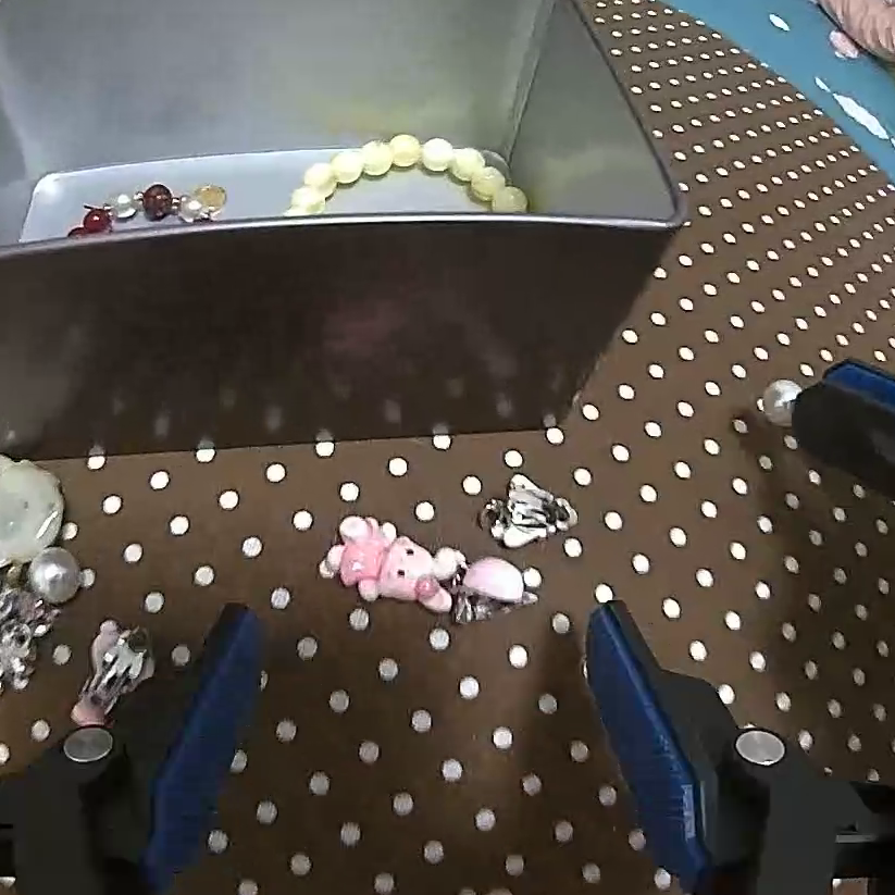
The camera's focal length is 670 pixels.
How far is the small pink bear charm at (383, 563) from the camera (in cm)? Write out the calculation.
True span ≈ 2.5 cm
Edges: (335, 544), (448, 590)
Span in the image = √((448 - 335)² + (590 - 544)²) = 122 px
Depth = focal length · true span / span in the image = 670 · 2.5 / 122 = 13.7 cm
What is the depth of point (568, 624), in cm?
13.7
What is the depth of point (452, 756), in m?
0.123
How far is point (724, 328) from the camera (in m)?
0.177
